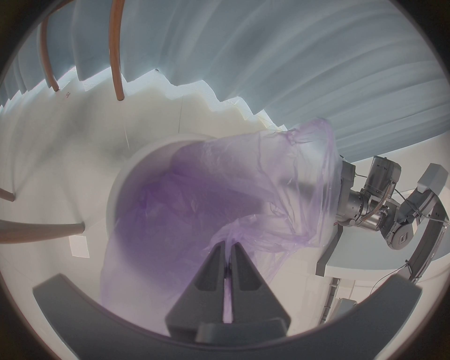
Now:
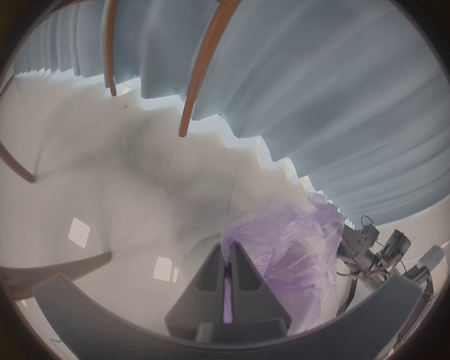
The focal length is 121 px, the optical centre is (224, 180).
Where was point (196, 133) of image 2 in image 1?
[135, 93]
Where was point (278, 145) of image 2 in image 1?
[221, 84]
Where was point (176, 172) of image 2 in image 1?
[122, 132]
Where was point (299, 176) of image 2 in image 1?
[254, 112]
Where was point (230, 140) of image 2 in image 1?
[171, 91]
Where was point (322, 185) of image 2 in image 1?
[282, 118]
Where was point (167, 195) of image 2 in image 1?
[117, 154]
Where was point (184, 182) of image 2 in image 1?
[131, 139]
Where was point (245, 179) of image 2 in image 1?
[192, 123]
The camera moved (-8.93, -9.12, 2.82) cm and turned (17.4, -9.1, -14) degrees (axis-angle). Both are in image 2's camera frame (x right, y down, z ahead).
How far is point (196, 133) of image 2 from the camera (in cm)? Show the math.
Same point in image 1: (135, 93)
Lens distortion: too large to triangulate
Depth by eye ≈ 42.3 cm
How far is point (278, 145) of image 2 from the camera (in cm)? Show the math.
Same point in image 1: (221, 84)
Lens distortion: too large to triangulate
Depth by eye ≈ 47.6 cm
